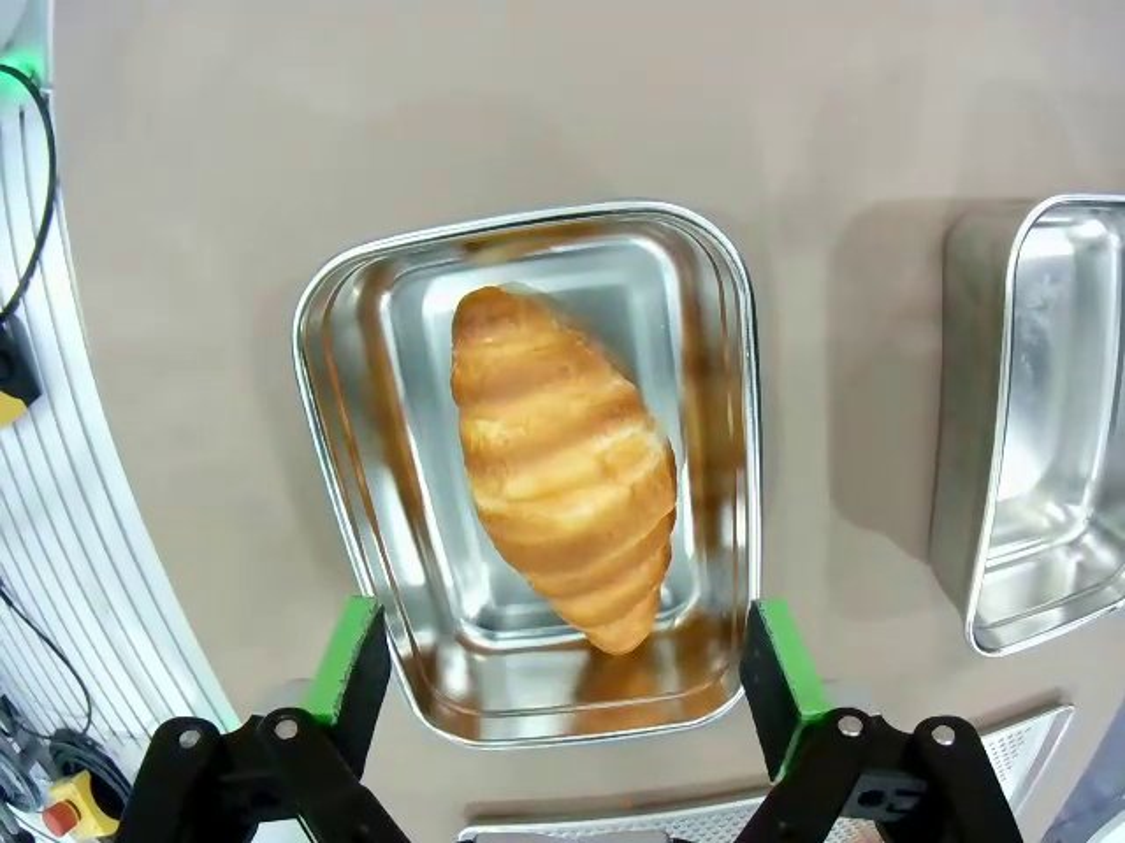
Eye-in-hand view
Q1. Given a maximum jaw aperture of 10 cm, is the golden croissant-shaped bread at (568, 457) narrow enough to be grasped between the jaws?
A1. yes

Q2. Answer up or down. In the frame, which way is the tray at (498, 675) from the golden croissant-shaped bread at (568, 457)?
A2. down

